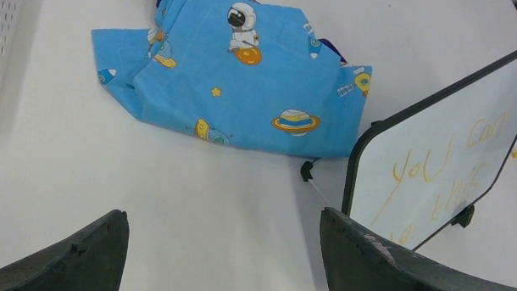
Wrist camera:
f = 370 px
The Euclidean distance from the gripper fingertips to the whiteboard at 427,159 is 24 centimetres.
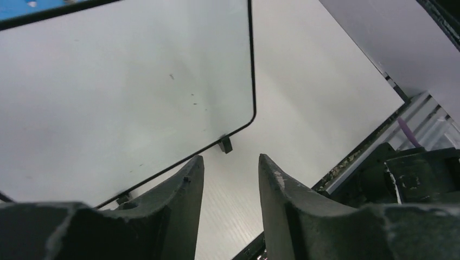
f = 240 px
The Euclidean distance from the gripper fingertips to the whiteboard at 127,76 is 15 centimetres.
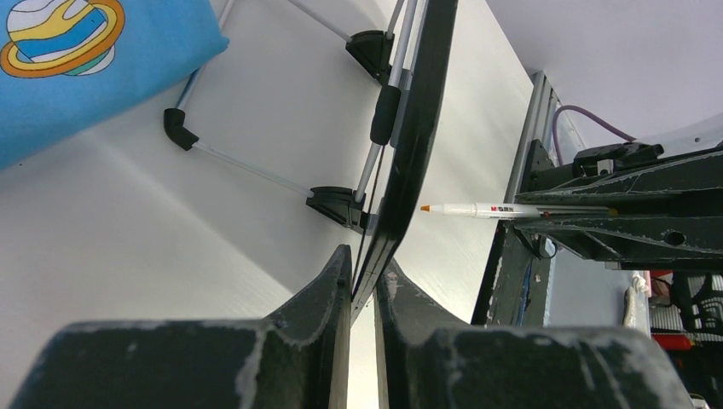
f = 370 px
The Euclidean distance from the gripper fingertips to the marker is 11 centimetres.
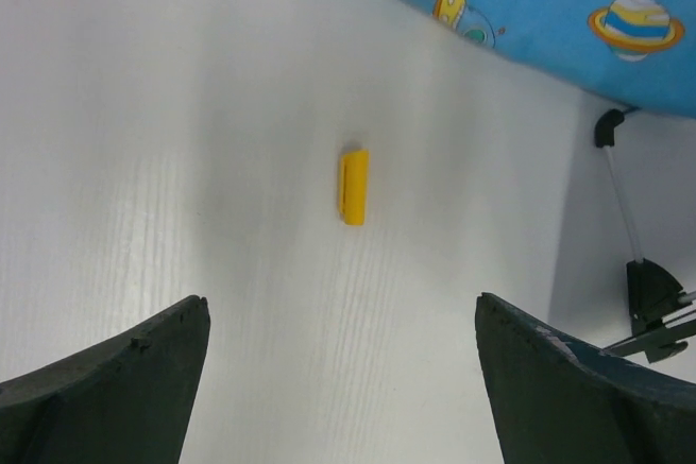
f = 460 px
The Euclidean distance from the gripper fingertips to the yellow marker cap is 12 centimetres.
